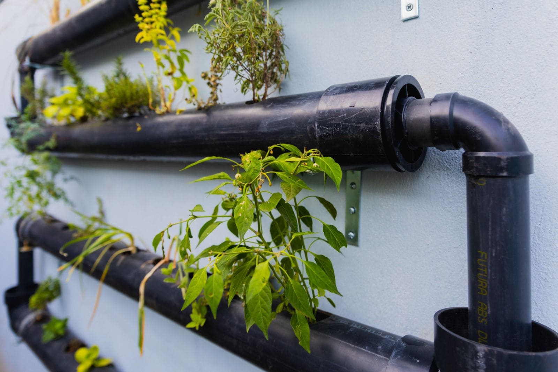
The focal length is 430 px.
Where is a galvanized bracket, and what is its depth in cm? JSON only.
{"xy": [353, 206], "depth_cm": 49.8}
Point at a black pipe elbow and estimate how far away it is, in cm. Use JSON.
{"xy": [468, 134], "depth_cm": 35.8}
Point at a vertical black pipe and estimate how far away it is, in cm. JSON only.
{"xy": [486, 209], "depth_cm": 34.9}
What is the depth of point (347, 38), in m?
0.498
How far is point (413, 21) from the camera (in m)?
0.445
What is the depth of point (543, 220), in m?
0.379
